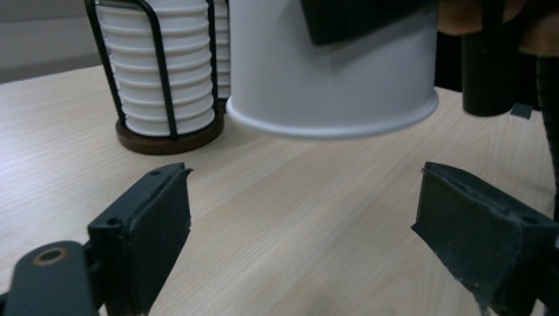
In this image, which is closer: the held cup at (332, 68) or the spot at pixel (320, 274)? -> the held cup at (332, 68)
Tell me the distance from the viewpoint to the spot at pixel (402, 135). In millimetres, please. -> roughly 317 mm
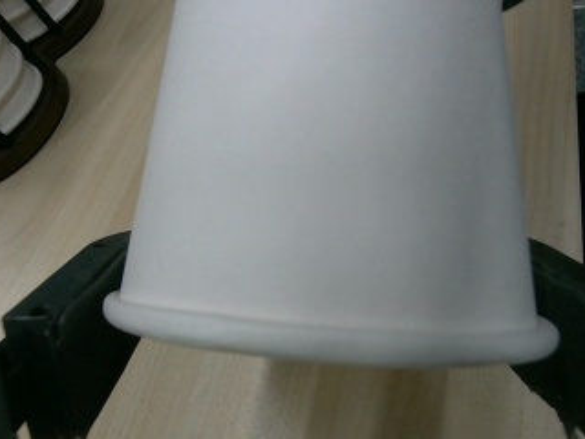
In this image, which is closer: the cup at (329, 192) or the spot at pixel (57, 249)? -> the cup at (329, 192)
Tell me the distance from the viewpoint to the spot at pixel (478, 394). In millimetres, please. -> roughly 115 mm
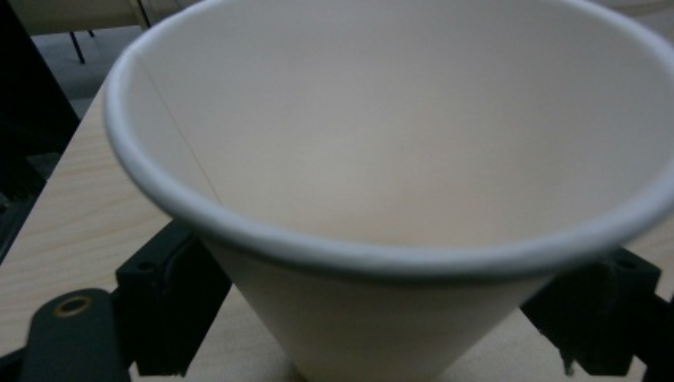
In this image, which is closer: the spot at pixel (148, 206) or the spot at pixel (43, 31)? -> the spot at pixel (148, 206)
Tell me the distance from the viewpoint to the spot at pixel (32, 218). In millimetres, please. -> roughly 179 mm
